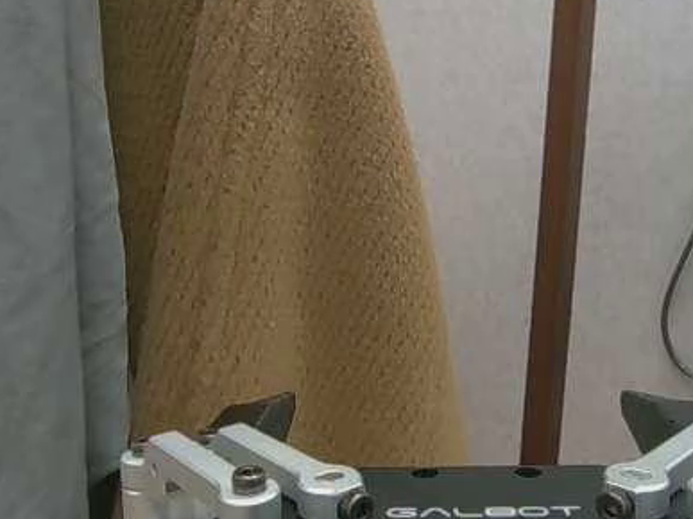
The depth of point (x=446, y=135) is 168 cm.
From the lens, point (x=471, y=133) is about 165 cm away.
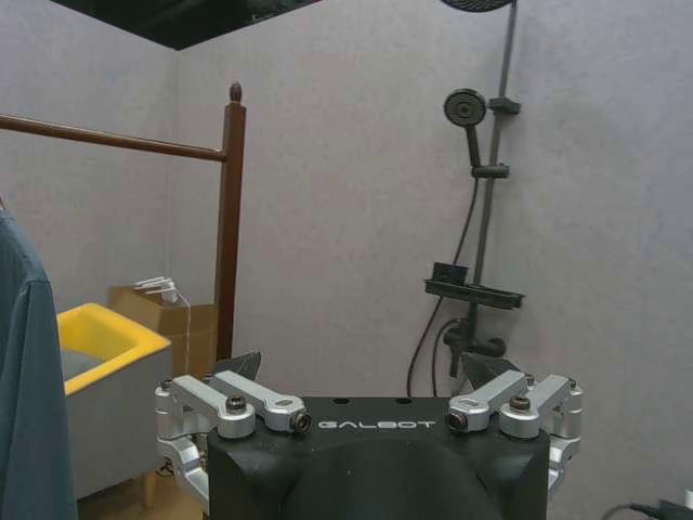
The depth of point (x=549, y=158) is 118 cm.
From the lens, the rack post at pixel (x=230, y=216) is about 90 cm away.
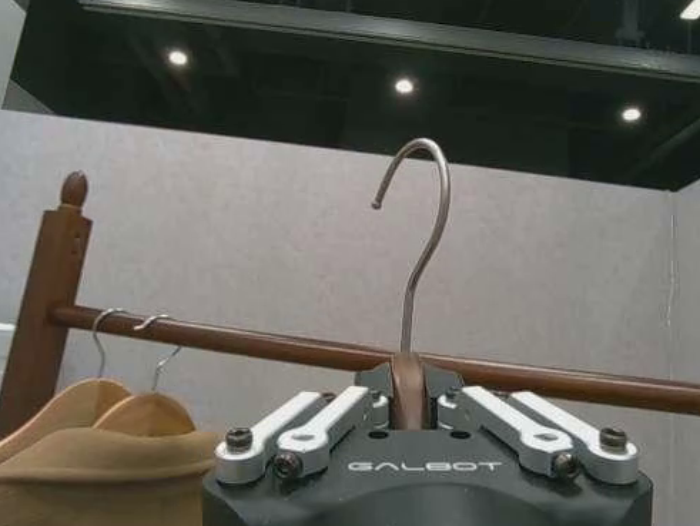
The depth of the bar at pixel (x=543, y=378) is 44 cm.
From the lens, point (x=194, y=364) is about 209 cm away.
